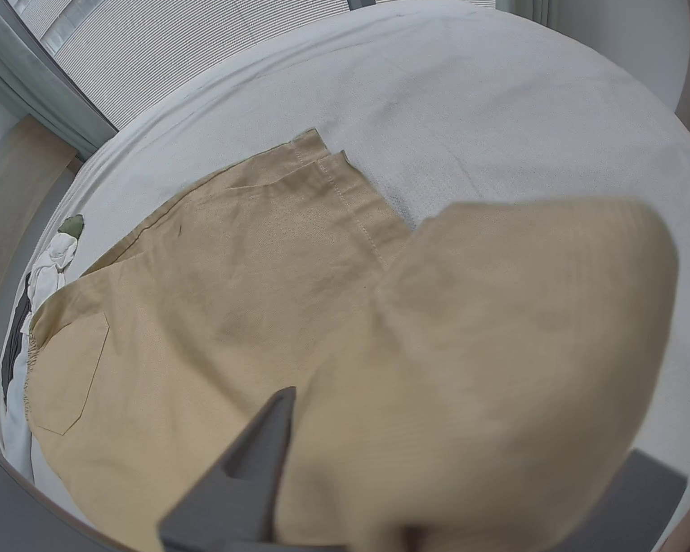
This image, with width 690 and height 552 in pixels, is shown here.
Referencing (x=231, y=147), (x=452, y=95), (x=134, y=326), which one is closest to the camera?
(x=134, y=326)

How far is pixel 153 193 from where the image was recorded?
238mm

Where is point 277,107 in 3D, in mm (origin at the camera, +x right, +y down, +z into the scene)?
(-80, -216, 247)

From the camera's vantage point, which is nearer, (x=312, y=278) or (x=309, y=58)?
(x=312, y=278)

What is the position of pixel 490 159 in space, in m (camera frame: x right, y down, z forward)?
(0.103, -0.079, 0.139)

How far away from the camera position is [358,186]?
14.5 centimetres

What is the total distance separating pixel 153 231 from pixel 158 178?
0.15 metres

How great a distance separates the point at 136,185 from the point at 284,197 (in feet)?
1.10

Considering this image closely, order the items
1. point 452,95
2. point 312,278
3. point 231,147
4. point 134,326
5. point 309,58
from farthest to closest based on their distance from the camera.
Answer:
point 309,58, point 231,147, point 452,95, point 134,326, point 312,278

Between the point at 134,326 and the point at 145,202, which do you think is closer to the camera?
the point at 134,326

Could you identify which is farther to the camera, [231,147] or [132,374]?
[231,147]

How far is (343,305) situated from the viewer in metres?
0.11

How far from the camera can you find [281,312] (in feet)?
0.37

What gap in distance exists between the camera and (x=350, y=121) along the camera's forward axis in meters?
0.19

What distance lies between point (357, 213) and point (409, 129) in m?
0.10

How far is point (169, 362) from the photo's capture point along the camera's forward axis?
0.391 ft

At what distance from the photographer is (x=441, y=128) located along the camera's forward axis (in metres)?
0.16

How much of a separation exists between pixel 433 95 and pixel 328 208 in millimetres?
172

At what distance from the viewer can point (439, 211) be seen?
0.13 meters

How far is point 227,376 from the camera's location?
0.11 m

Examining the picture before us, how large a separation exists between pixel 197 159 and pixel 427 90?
279 mm

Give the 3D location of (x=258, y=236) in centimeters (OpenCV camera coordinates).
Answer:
(-5.6, -2.6, 14.4)

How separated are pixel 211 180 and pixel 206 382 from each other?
0.555 feet
